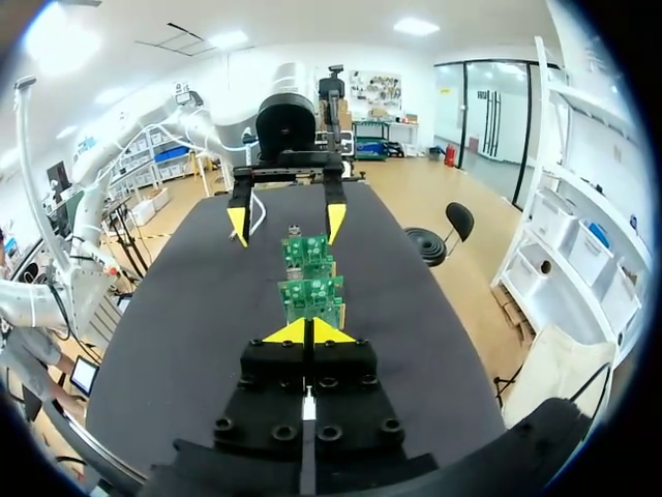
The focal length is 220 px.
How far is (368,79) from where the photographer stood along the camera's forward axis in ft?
10.008

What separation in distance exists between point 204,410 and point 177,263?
1.234ft

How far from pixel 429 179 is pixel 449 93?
2.218 metres

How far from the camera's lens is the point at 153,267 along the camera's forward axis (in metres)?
0.457

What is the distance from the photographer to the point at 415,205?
7.169 feet

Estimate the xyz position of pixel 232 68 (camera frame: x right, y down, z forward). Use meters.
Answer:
(-1.497, -3.033, 2.722)

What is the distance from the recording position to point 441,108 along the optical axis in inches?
132.79

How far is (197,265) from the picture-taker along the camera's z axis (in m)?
0.462

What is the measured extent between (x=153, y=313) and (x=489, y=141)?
14.560ft

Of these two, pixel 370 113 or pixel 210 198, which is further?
pixel 370 113

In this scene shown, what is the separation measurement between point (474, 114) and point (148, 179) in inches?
262.65

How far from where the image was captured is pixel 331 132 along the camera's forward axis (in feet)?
7.188

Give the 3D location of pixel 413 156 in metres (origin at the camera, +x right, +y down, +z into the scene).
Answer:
(1.915, -1.691, 3.842)

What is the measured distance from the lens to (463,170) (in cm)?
328.2

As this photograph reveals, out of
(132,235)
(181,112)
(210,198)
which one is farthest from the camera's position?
(132,235)

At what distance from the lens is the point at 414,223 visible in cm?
192.0

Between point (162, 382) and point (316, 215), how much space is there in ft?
1.799

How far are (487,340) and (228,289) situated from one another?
1.370 meters

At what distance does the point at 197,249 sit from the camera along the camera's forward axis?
1.691ft

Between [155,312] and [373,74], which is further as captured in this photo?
[373,74]

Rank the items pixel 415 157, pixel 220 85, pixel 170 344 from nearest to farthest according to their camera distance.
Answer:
1. pixel 170 344
2. pixel 220 85
3. pixel 415 157

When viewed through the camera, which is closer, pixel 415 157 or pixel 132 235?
pixel 132 235

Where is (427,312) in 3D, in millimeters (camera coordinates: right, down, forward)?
(191, 123, 330)
